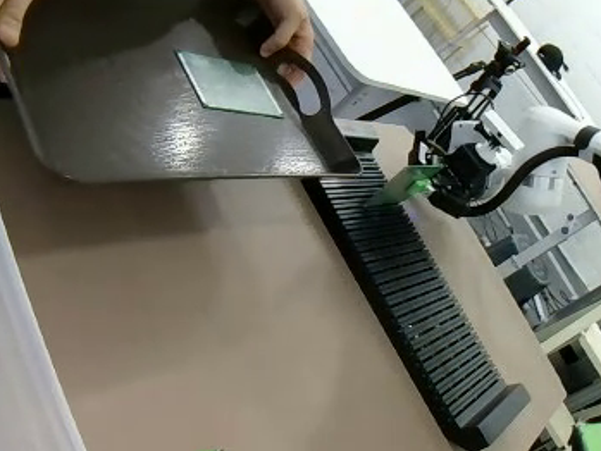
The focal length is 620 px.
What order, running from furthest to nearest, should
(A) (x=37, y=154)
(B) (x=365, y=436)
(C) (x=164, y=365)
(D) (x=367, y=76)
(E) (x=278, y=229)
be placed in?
1. (D) (x=367, y=76)
2. (E) (x=278, y=229)
3. (B) (x=365, y=436)
4. (C) (x=164, y=365)
5. (A) (x=37, y=154)

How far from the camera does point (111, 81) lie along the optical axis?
518 millimetres

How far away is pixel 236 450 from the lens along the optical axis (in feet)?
1.651

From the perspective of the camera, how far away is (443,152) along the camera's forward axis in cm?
93.4

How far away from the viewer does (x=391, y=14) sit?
170.2cm

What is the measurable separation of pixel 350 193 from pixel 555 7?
2983 mm

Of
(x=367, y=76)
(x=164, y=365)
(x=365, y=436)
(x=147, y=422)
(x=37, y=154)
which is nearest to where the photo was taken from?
(x=37, y=154)

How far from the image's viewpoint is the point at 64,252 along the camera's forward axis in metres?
0.501

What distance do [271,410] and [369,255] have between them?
29.1cm

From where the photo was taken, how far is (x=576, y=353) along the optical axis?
7.359 feet

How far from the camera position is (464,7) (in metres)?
3.380

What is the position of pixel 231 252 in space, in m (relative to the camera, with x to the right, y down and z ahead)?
(-0.072, 0.027, 0.647)

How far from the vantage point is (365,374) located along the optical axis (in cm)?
67.8

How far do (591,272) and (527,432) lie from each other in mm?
2383

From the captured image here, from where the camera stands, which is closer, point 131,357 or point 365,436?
point 131,357

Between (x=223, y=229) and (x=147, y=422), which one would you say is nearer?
(x=147, y=422)

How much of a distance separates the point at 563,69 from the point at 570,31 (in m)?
0.229

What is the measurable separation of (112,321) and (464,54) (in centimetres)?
332.2

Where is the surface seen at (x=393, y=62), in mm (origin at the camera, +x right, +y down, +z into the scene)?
(217, -396, 1465)

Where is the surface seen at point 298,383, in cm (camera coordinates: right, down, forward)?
(-0.3, 15.5, 60.4)

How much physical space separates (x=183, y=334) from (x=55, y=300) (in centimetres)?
12.2

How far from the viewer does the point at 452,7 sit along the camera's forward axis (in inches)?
136.75

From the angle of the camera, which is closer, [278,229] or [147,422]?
[147,422]
